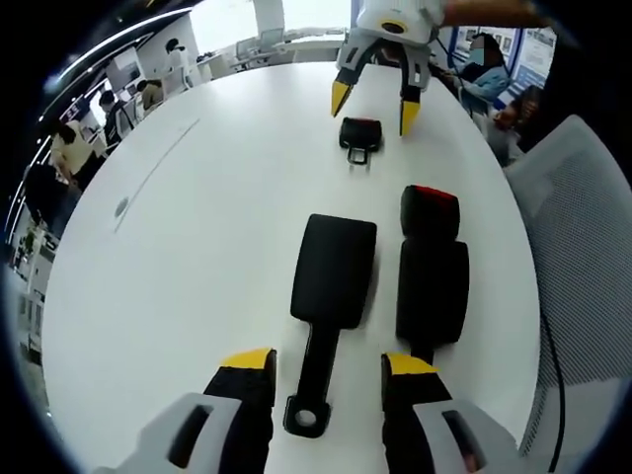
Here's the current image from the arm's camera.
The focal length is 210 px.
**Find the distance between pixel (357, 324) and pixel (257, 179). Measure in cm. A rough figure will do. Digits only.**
18

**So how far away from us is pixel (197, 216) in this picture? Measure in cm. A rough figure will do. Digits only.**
19

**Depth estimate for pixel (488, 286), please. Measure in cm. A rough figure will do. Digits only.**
15

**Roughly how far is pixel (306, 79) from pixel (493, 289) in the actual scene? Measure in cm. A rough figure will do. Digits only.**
52

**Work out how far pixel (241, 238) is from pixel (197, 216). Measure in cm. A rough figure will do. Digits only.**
7

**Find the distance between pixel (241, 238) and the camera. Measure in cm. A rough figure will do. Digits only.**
17

